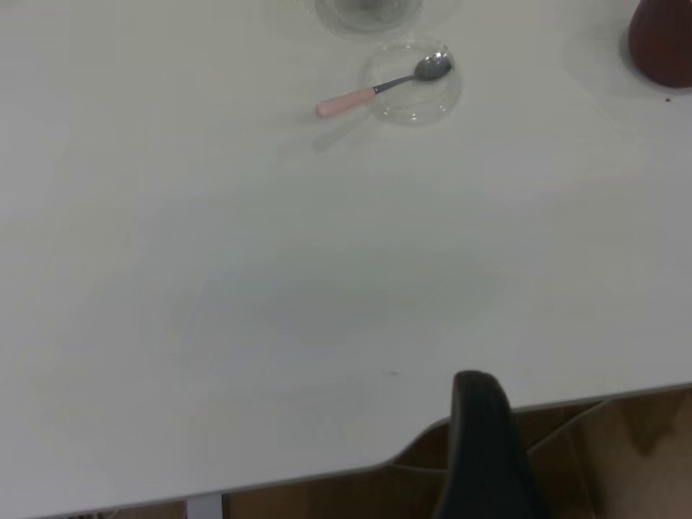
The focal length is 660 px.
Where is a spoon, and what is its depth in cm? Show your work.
Pixel: (434, 67)
Edges: (319, 116), (450, 60)
Apparent span = sqrt((450 - 319)**2 + (116 - 60)**2) = 142 px
Physical span ~ 12.8 cm
Distance = focal length * physical span / apparent span = 660 * 12.8 / 142 = 59.5 cm
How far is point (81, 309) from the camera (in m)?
0.500
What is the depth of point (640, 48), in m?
0.570
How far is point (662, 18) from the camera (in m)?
0.533
